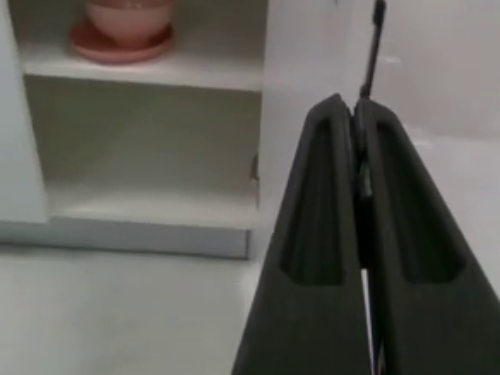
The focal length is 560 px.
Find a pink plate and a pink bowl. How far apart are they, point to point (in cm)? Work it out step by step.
Pink plate: pixel (93, 43), depth ~ 87.1 cm
Pink bowl: pixel (130, 7), depth ~ 92.9 cm
Gap across the image ~ 8.0 cm
Depth gap = 92.9 - 87.1 = 5.8 cm
Total distance = sqrt(gap across the image**2 + depth gap**2) = sqrt(8.0**2 + 5.8**2) = 9.9 cm
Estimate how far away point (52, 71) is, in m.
0.838
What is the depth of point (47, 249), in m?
1.044
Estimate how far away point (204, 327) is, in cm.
93.8
